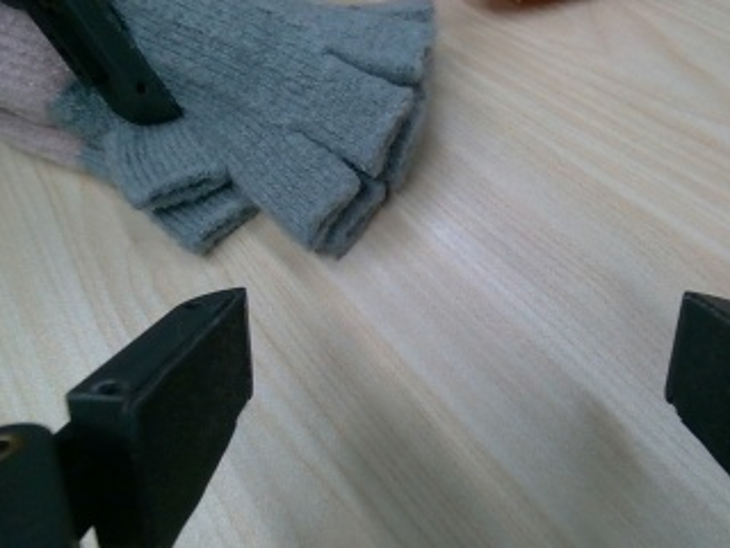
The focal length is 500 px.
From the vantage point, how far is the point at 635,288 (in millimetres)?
127

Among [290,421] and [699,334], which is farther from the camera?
[290,421]

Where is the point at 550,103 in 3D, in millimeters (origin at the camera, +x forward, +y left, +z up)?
(160, -62, 57)

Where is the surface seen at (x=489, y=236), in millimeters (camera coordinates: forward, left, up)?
(142, -36, 11)

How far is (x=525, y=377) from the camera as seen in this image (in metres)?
0.122

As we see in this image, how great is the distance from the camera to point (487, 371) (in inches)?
4.90

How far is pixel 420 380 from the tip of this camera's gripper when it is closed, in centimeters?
2.5

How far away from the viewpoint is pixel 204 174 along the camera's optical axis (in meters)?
0.148

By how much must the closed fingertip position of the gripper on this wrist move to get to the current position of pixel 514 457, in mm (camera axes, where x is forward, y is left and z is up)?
(3, -16, -35)

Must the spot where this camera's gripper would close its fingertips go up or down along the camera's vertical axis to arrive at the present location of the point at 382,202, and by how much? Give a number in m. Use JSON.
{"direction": "up", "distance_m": 0.031}

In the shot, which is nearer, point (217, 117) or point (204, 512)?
point (204, 512)

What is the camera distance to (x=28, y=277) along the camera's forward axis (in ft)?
0.538

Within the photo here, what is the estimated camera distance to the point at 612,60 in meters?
0.164

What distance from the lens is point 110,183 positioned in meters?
0.176

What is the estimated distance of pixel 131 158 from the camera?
5.96 inches

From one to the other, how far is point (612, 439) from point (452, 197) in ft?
0.261

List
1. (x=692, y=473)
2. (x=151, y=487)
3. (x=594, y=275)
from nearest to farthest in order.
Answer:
(x=151, y=487) < (x=692, y=473) < (x=594, y=275)

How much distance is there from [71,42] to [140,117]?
2.4 centimetres

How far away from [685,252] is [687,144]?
39 millimetres

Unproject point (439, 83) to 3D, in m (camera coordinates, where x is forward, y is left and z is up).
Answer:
(0.172, -0.026, 0.067)

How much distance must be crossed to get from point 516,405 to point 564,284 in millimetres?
36

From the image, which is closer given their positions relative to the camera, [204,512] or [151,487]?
[151,487]

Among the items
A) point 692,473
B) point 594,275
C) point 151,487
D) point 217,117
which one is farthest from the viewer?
point 217,117

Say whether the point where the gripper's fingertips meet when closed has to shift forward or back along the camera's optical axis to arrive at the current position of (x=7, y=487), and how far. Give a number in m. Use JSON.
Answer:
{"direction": "back", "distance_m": 0.057}

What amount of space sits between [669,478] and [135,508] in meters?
0.107

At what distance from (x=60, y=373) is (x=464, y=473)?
0.115m

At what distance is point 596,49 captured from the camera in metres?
0.167
